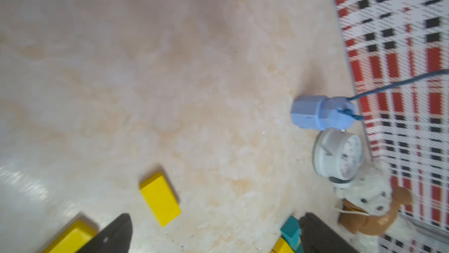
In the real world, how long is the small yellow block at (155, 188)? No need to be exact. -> 6 cm
